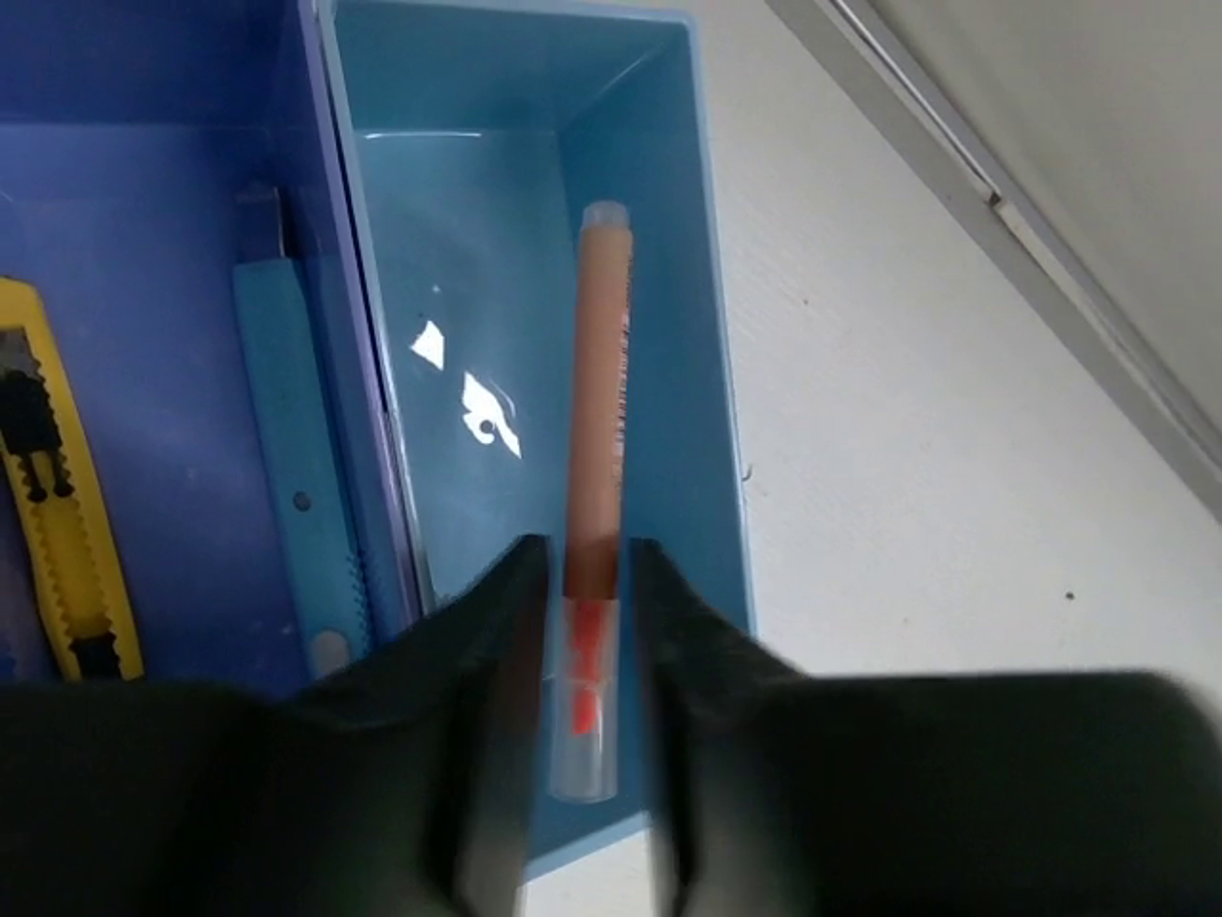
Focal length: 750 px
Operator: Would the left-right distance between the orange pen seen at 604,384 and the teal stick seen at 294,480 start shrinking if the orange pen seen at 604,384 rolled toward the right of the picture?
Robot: no
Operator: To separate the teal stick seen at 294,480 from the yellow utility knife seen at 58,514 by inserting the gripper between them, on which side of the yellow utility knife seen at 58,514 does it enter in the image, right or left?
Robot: right
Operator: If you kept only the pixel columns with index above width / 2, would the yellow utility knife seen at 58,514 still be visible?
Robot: no
